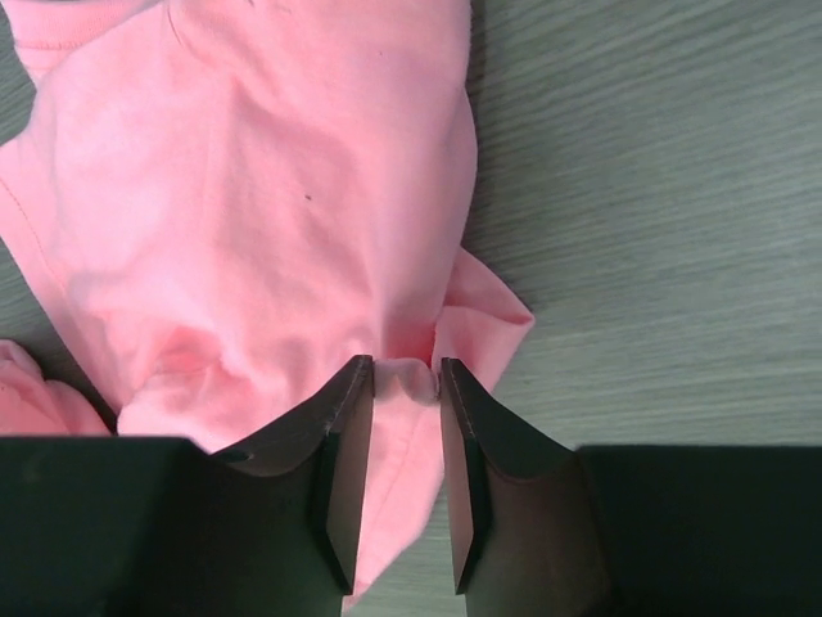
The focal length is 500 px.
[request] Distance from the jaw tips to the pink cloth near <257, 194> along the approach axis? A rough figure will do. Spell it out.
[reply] Five centimetres
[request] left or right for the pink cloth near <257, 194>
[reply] Left
